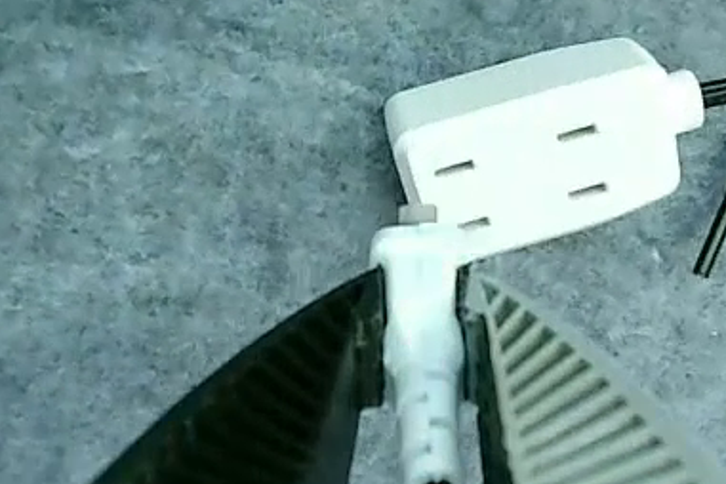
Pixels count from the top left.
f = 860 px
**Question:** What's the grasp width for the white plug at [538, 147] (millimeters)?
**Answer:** 34 mm

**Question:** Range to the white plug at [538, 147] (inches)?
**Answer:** 5.9 in

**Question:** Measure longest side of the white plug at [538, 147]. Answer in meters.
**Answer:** 0.058 m

